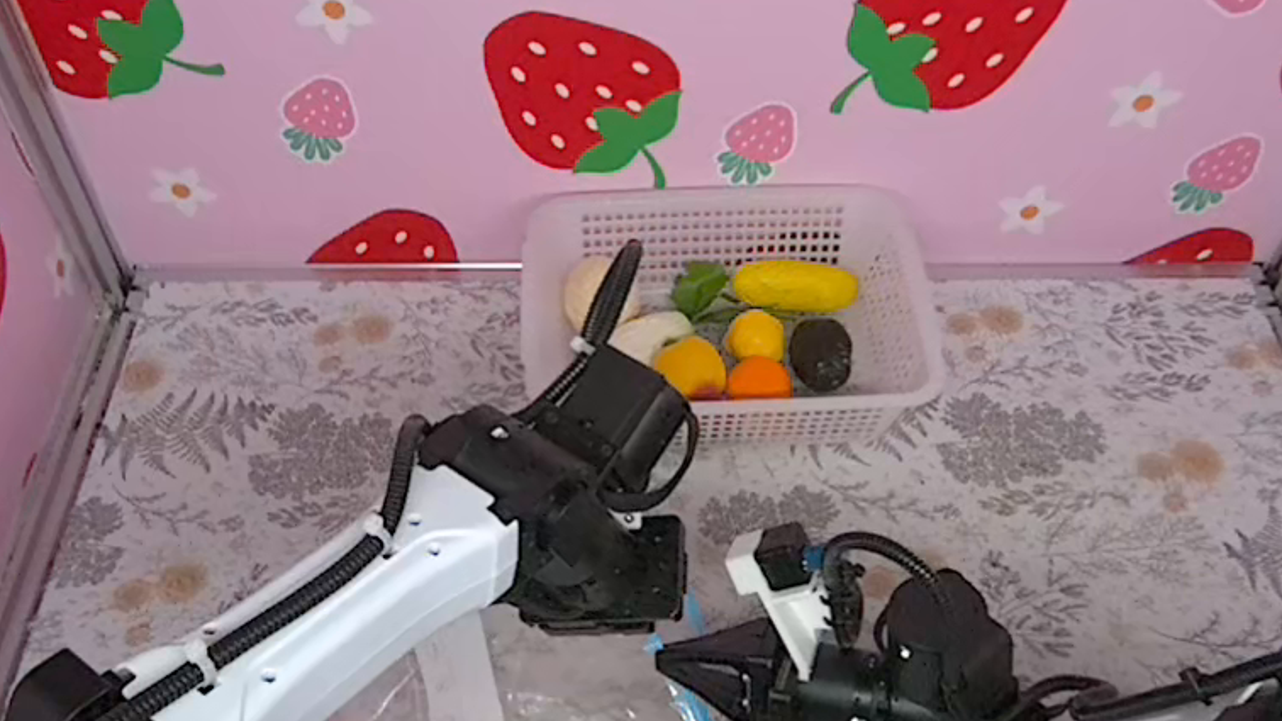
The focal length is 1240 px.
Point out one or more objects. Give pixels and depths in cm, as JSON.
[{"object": "white plastic basket", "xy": [877, 231], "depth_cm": 115.0}, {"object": "yellow toy lemon", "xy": [755, 336], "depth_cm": 113.0}, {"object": "orange toy tangerine", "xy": [755, 375], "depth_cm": 111.0}, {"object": "beige toy potato", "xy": [580, 284], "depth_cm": 115.8}, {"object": "white toy radish", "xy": [643, 336], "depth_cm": 112.6}, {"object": "yellow toy banana", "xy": [780, 285], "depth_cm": 116.8}]
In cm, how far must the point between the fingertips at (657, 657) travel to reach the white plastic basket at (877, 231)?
50.1
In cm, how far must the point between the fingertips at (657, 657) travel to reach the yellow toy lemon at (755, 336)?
38.5
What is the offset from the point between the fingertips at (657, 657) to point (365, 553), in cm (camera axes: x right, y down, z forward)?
-13.1, -10.9, -29.9
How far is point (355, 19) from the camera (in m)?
1.066
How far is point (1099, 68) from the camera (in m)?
1.110
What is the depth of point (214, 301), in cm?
122.0
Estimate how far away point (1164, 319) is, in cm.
121.2
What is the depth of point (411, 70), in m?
1.105
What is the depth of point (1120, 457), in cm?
110.4
